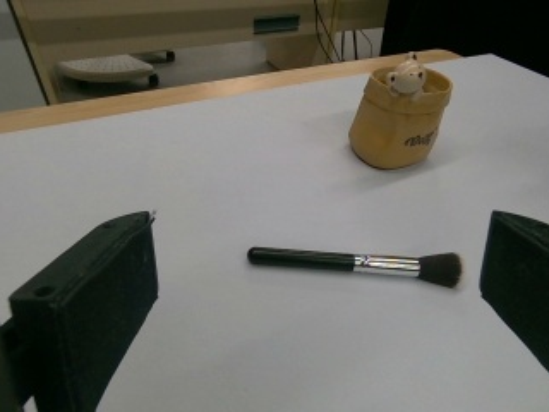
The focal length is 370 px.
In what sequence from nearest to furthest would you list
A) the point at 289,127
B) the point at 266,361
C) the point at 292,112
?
the point at 266,361, the point at 289,127, the point at 292,112

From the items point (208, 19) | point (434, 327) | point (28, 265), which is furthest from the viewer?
point (208, 19)

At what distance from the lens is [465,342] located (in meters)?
0.224

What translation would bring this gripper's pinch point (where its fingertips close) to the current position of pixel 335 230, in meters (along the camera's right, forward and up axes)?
(0.037, 0.180, -0.012)

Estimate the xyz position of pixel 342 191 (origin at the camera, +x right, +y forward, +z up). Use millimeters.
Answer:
(61, 332, 13)

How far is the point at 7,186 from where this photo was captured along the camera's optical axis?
0.314 metres

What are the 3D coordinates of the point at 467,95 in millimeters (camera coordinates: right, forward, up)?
(267, 508, 153)

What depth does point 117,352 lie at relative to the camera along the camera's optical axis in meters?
0.076

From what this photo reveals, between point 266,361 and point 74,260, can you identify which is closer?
point 74,260

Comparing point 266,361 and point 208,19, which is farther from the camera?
point 208,19

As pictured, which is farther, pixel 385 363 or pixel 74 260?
pixel 385 363

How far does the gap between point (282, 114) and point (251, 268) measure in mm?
234

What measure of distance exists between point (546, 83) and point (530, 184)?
1.030 feet

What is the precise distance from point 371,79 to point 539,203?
19.0 cm

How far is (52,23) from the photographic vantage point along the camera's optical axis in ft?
3.951

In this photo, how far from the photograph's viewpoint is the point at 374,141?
344 mm

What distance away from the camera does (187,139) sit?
1.258ft

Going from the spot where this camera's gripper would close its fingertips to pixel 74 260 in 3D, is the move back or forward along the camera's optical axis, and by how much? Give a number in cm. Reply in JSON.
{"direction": "back", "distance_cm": 4.2}

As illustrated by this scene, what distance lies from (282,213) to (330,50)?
1.576m

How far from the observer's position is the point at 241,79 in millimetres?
554

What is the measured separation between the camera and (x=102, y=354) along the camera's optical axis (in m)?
0.071

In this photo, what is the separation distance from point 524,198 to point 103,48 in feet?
4.621

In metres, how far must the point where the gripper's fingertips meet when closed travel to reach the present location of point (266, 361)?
0.126

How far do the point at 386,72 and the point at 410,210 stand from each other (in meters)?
0.137

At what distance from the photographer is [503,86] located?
1.769ft

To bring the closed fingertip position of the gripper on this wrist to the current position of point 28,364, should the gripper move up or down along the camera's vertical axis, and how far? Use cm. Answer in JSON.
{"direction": "down", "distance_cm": 1.8}

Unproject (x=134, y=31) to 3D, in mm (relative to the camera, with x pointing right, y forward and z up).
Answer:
(-502, 1338, 626)
